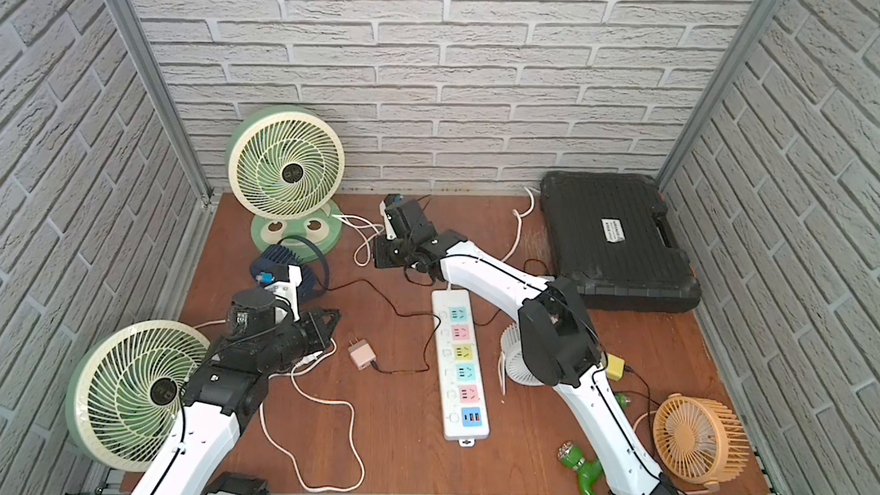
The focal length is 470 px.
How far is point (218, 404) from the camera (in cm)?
54.4
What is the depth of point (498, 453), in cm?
83.2
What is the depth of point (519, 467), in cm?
81.9
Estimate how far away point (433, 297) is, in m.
1.00
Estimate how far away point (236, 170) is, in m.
0.90
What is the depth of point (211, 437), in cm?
51.2
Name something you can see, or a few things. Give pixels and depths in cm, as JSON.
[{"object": "white fan power cable", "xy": [358, 252], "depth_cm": 110.7}, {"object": "pink usb charger", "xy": [361, 352], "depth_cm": 92.7}, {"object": "thin black fan cable", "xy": [348, 284], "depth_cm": 101.4}, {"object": "large green cream fan", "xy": [124, 392], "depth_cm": 72.2}, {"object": "navy blue small desk fan", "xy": [274, 260], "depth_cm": 93.6}, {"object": "white power strip cable", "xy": [524, 215], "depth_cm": 118.2}]
